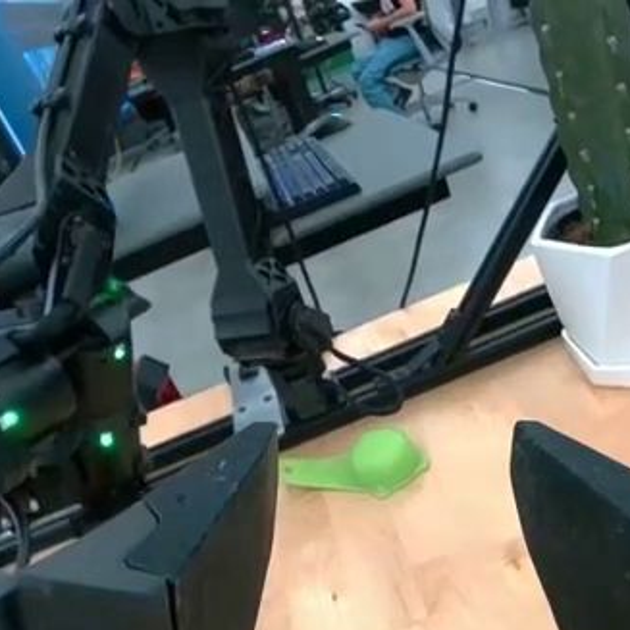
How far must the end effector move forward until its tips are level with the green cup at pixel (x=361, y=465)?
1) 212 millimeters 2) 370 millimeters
2)

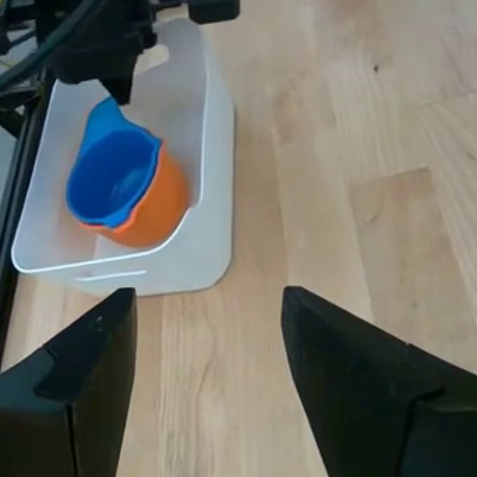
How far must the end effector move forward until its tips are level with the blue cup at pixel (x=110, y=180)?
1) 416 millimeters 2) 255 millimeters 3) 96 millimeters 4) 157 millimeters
2)

